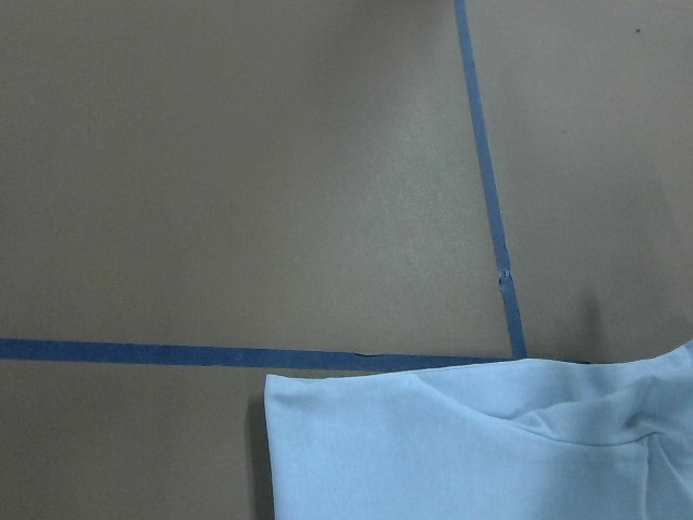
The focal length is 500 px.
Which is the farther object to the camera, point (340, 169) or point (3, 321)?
point (340, 169)

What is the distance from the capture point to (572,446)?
0.915ft

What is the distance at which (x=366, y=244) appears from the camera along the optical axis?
31.2 centimetres

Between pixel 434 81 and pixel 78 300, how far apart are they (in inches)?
11.28

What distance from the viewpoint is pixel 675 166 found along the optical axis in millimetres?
408

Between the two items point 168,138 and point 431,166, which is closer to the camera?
point 168,138

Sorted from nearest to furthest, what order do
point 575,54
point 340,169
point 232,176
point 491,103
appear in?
point 232,176
point 340,169
point 491,103
point 575,54

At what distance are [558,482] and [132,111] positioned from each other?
32.9 centimetres

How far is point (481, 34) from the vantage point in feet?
1.370

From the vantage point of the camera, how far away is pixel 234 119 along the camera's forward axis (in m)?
0.327

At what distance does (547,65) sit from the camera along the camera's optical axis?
16.58 inches

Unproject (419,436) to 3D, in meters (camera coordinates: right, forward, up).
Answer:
(0.038, 0.262, -0.090)

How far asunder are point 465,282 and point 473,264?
0.048ft

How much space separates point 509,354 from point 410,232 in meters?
0.096

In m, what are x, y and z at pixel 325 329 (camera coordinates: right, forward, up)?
(-0.012, 0.284, -0.038)

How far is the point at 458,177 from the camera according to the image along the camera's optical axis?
1.153 ft

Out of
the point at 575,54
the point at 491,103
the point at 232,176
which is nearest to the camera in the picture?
the point at 232,176

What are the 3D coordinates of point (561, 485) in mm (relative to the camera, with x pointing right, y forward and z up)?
(116, 271, -120)

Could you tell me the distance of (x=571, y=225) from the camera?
35.7cm

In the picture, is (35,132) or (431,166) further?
(431,166)

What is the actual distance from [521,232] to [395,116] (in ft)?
0.393

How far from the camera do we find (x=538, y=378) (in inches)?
11.41

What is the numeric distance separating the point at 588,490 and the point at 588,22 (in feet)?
1.314
